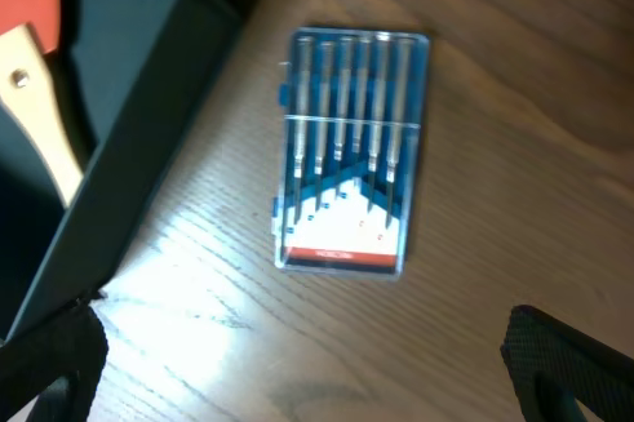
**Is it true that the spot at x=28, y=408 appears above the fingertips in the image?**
No.

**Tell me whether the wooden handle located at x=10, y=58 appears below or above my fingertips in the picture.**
Above.

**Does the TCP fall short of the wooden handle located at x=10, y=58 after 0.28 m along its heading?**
No.

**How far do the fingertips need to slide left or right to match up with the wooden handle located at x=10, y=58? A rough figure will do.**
Left by 6 in.

